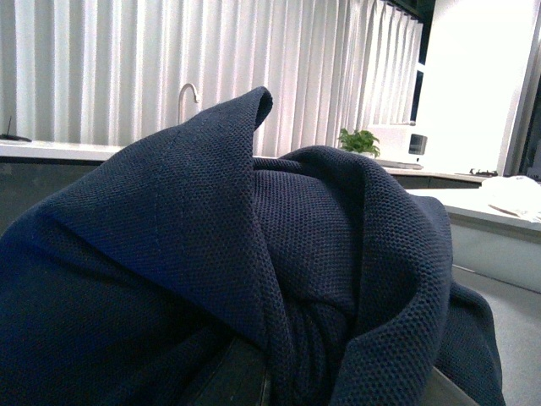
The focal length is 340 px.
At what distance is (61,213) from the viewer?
0.275 feet

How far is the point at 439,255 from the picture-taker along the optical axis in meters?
0.068

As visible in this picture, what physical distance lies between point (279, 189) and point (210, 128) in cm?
2.4

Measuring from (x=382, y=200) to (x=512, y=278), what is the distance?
2.247ft

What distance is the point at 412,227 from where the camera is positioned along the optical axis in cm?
7.1

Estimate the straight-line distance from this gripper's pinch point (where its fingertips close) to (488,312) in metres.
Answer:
0.059

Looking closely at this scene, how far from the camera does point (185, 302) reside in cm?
7.8

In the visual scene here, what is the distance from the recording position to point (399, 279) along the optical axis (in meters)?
0.067

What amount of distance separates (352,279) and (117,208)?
5.7cm

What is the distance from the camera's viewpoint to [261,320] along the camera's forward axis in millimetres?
67

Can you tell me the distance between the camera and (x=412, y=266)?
0.067 metres

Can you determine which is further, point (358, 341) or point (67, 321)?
point (67, 321)

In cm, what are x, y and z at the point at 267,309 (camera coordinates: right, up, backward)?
(-0.1, -2.1, -6.8)

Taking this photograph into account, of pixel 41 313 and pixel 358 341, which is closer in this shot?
pixel 358 341

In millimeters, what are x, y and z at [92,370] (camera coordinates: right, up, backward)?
(-45, -41, -85)

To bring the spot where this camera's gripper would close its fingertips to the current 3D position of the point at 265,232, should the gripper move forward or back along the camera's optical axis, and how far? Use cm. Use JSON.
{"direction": "back", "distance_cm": 2.3}

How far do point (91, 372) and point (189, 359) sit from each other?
1.15 inches

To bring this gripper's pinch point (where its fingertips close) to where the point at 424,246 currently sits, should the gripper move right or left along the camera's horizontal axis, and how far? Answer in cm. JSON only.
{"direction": "right", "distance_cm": 2.4}

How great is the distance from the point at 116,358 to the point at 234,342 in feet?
0.116

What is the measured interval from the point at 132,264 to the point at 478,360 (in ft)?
0.311

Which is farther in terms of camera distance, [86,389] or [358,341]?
[86,389]

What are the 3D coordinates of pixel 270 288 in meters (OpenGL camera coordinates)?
(0.000, -0.017, -0.069)

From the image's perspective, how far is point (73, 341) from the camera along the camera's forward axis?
3.31 inches

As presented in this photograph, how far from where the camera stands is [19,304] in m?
0.088

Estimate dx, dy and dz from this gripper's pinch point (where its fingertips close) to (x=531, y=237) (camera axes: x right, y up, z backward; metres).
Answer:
(0.450, -0.031, -0.484)
